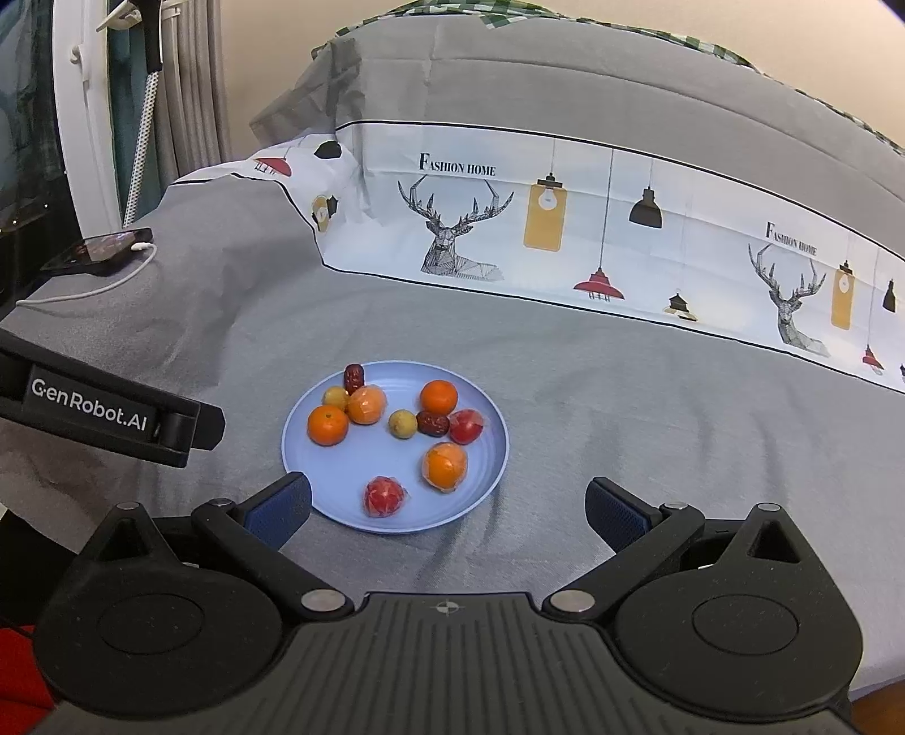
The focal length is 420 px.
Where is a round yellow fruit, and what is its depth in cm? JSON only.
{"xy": [403, 424], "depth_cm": 37.8}
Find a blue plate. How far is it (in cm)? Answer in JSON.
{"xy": [340, 470], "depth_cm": 35.5}
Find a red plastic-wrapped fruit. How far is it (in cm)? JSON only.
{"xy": [384, 496], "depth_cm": 31.3}
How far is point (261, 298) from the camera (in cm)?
49.8
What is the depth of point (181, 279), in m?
0.363
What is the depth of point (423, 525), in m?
0.314
